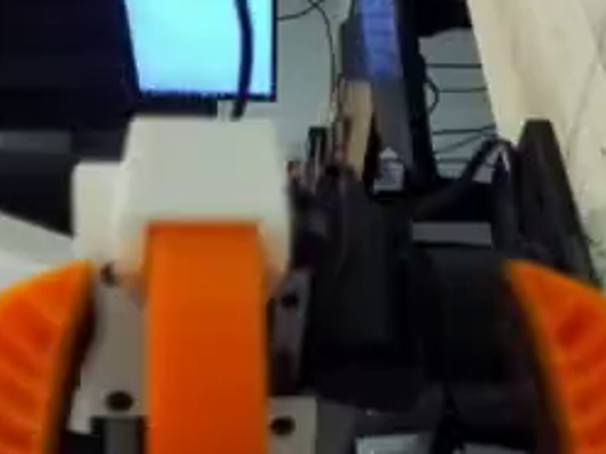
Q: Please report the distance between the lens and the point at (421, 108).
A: 86.4 centimetres.
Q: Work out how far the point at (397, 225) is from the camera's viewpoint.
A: 38.7 centimetres.
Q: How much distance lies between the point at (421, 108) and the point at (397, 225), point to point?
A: 49.6 centimetres.
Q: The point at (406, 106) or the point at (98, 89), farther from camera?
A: The point at (98, 89).
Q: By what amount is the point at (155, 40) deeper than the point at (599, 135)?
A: 175.7 centimetres.
